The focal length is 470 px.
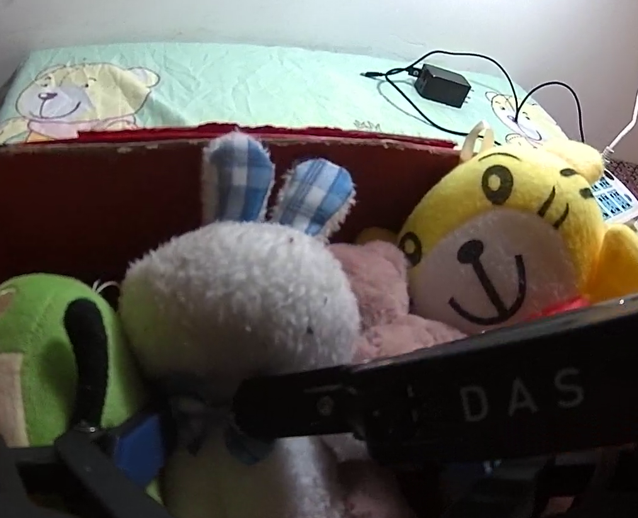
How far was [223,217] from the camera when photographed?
7.34 inches

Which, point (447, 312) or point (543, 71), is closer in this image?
point (447, 312)

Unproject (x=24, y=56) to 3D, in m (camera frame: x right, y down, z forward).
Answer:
(-0.365, -0.261, 0.461)

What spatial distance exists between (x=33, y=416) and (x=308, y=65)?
1.790 ft

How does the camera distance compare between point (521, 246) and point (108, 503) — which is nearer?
point (108, 503)

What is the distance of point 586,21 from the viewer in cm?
67.9

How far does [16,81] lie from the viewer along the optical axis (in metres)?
0.408

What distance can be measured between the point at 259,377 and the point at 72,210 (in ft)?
0.386

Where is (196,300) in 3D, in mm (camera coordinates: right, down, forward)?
(-33, 11, 125)

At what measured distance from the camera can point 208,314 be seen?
12.5cm

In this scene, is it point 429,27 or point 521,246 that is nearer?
point 521,246

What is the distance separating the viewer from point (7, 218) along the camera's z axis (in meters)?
0.165

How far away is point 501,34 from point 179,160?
68.7 cm

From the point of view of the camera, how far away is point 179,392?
0.435 feet

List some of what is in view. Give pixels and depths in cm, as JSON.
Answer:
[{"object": "black adapter", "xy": [443, 87], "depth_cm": 57.4}, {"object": "yellow tiger plush", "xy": [499, 244], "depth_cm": 18.9}, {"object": "power strip", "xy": [613, 197], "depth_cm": 49.4}, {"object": "green plush", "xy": [28, 352], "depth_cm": 10.7}, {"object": "bed sheet", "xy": [235, 80], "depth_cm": 48.9}]

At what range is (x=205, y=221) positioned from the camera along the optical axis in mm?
191

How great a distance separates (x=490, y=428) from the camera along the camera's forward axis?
0.066 m

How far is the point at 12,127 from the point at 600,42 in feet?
3.155
